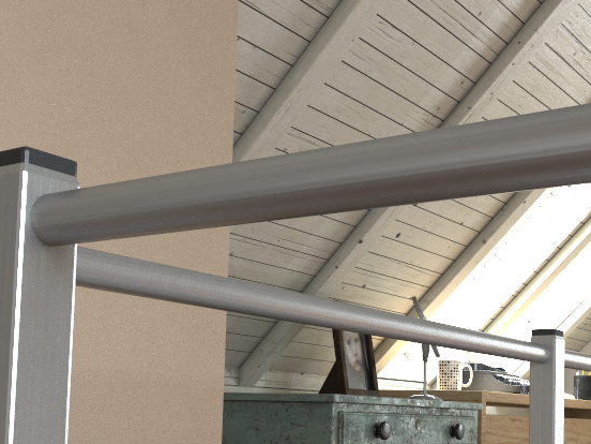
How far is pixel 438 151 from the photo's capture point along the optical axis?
303 mm

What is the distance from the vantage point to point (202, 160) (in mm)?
1498

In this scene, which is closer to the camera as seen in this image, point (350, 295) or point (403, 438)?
point (403, 438)

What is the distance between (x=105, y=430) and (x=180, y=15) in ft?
2.09

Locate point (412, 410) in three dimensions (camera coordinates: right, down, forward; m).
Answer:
(0.31, 0.50, 2.45)

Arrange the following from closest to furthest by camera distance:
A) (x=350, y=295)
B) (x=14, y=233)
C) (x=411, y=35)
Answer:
(x=14, y=233) < (x=411, y=35) < (x=350, y=295)

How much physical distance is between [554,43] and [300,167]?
2.37 m

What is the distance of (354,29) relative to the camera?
6.64ft

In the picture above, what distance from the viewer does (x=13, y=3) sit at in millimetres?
1239

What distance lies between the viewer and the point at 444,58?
7.65ft

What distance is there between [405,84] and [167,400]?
1192 millimetres

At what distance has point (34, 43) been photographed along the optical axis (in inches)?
49.6

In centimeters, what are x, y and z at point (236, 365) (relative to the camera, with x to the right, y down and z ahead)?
(-17, 42, 275)

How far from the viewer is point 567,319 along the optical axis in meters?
4.04

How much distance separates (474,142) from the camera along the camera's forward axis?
30 centimetres

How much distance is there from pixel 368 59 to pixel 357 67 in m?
0.03

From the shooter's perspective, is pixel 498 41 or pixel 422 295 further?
pixel 422 295

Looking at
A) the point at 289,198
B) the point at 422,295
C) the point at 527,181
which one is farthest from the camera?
the point at 422,295

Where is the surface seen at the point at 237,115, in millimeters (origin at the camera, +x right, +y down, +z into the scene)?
(-123, -223, 2056)

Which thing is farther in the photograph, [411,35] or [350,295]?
[350,295]

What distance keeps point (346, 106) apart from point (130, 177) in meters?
0.97

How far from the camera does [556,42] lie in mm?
2556

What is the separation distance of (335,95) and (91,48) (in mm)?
936
